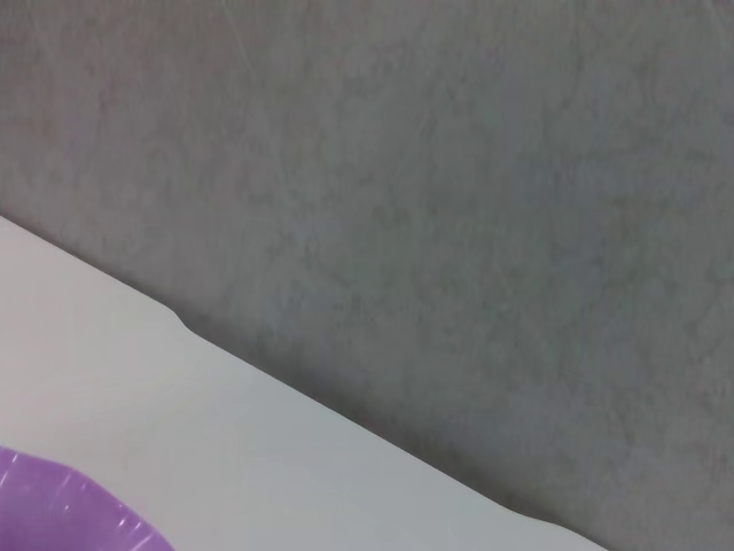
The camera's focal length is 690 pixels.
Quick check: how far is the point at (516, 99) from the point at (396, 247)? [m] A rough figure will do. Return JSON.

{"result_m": 0.15}

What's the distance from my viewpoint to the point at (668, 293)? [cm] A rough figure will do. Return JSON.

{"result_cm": 52}

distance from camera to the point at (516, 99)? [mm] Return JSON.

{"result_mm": 544}

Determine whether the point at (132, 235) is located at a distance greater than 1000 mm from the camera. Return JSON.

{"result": false}

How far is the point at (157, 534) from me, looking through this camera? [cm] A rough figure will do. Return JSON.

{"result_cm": 27}

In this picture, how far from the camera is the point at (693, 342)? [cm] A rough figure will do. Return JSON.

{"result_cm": 51}

